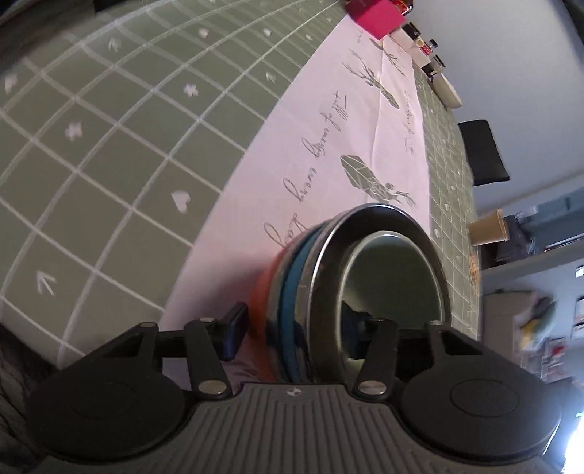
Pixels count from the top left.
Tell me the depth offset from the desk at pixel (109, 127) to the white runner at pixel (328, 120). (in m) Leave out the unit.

0.150

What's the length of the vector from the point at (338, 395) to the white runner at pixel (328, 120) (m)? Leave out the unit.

0.305

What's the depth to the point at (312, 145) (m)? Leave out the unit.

0.269

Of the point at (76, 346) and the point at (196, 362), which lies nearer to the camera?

point at (196, 362)

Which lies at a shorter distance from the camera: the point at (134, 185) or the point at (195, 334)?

point at (195, 334)

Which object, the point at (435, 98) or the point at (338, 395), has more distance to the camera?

point at (435, 98)

